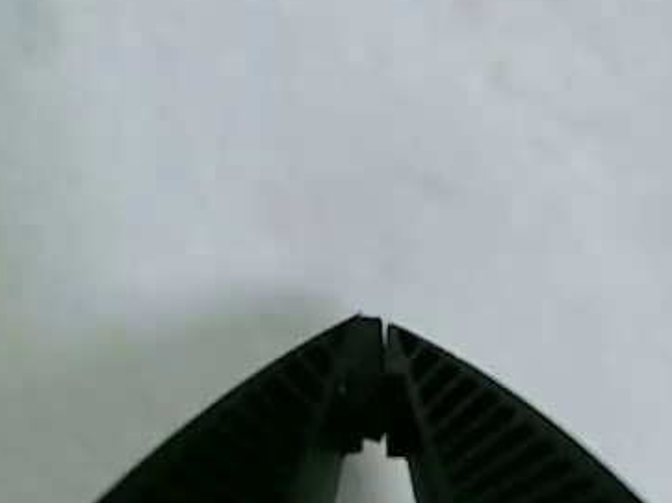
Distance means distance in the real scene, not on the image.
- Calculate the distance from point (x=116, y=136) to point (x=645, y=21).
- Approximately 94mm
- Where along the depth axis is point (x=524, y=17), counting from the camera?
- Approximately 141mm
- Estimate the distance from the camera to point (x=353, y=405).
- Approximately 120mm
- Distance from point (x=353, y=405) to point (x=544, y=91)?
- Approximately 62mm
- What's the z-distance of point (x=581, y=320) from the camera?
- Approximately 136mm
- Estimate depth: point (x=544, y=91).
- Approximately 140mm
